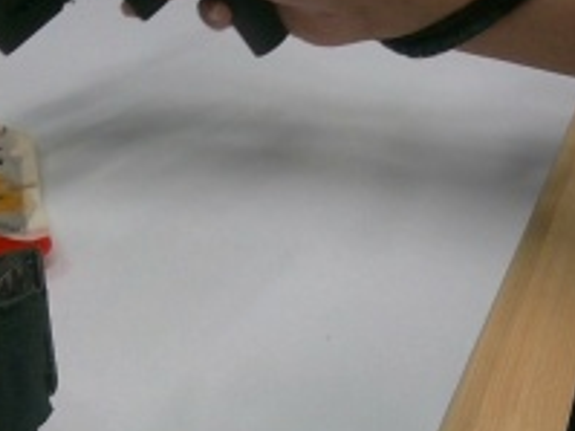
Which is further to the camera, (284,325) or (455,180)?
(455,180)

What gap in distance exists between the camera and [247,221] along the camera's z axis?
33.0cm

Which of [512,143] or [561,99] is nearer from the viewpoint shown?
[512,143]

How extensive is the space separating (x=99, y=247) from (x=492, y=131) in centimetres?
26.7

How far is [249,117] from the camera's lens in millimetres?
433

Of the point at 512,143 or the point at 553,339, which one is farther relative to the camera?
the point at 512,143

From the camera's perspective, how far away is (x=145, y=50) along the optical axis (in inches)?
21.08

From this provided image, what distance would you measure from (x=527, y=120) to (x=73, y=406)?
35.2 centimetres

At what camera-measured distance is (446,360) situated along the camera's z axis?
251 mm

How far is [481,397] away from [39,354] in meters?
0.220

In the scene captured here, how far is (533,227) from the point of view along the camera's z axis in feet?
1.189

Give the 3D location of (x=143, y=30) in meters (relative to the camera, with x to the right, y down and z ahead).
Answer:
(-0.130, -0.165, 0.576)

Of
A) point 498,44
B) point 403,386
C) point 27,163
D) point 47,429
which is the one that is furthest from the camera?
point 27,163

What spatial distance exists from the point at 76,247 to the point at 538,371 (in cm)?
22.4

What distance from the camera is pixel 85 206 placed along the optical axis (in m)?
0.339

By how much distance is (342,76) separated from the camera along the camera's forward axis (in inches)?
19.57

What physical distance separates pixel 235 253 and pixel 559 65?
0.184m

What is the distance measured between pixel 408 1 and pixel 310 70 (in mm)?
206

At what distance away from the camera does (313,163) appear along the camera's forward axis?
0.382 meters

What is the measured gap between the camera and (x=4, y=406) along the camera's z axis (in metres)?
0.074

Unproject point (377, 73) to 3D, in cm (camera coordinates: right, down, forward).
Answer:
(7.1, -11.1, 50.2)

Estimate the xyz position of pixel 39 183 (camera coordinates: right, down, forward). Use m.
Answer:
(-0.137, -0.017, 0.349)

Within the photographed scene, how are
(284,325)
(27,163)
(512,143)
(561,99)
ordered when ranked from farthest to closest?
(561,99) > (512,143) > (27,163) > (284,325)
